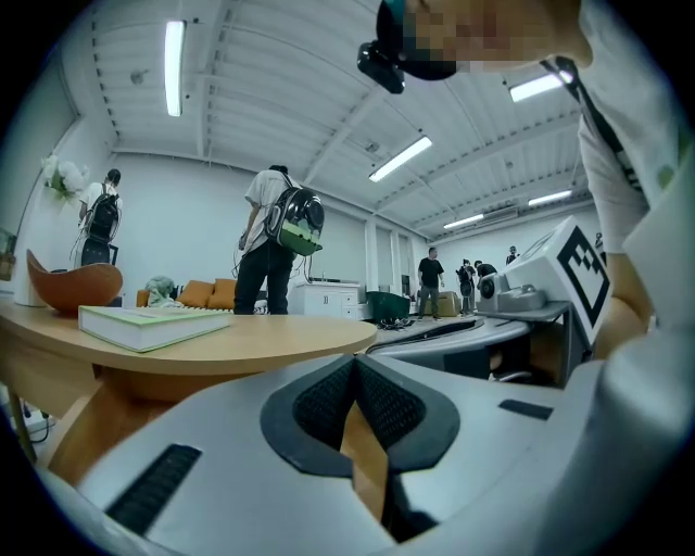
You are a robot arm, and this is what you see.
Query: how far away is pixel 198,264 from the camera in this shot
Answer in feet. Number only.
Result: 5.9
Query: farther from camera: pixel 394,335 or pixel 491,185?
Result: pixel 491,185
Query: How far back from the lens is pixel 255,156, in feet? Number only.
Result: 7.2
